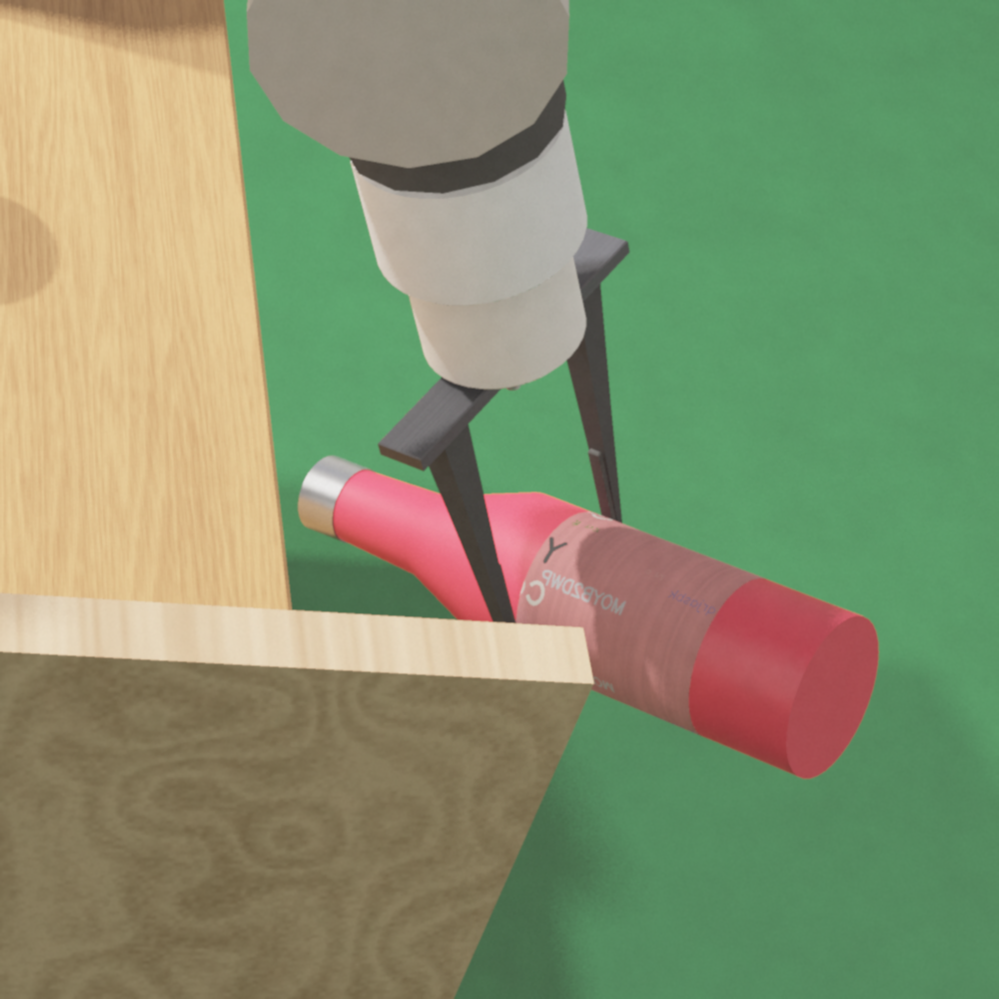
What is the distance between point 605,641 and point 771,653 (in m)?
0.065

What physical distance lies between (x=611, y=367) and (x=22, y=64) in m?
0.976

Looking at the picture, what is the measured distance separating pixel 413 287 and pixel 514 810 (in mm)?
183

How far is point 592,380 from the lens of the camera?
105.9cm

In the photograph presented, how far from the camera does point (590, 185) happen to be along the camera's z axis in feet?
7.901

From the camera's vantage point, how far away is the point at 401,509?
3.681 feet

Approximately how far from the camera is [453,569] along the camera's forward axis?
3.588 feet

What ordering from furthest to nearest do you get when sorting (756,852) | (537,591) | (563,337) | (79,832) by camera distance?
(756,852) → (537,591) → (563,337) → (79,832)

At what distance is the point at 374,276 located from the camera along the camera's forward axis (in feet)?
7.455

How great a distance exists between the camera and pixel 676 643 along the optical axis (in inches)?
40.86

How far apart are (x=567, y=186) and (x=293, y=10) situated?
0.130 meters

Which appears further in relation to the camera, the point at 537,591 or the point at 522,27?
the point at 537,591

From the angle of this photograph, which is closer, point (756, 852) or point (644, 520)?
point (756, 852)

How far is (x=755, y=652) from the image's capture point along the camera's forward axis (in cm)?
102.3

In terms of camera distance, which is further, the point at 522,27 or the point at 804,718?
the point at 804,718

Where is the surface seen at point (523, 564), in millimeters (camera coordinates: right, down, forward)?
(9, 23, 1074)

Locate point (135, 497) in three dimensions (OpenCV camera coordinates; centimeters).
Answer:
(-14.5, -0.1, 119.3)

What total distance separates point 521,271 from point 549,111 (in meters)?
0.054

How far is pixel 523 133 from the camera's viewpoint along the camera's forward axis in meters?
0.920

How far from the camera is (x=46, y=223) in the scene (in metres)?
1.284

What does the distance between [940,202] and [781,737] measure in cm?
155.0

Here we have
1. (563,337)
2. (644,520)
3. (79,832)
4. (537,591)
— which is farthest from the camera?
(644,520)

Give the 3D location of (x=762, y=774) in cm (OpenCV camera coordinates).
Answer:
(17.9, 18.7, 204.0)
